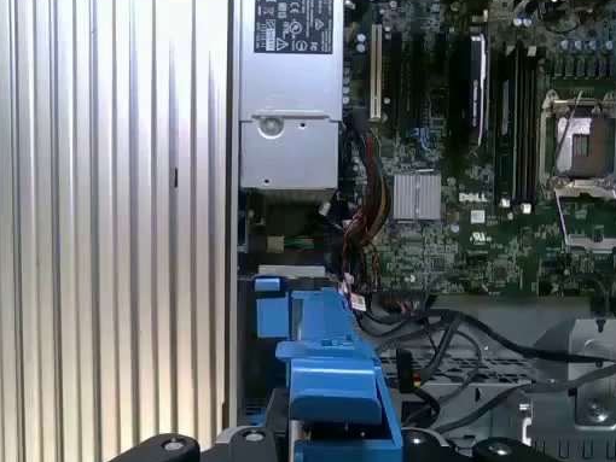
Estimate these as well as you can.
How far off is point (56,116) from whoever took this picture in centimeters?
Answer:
46.7 cm.
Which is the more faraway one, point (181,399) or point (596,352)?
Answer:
Point (181,399).
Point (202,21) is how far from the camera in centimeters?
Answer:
47.8 cm.
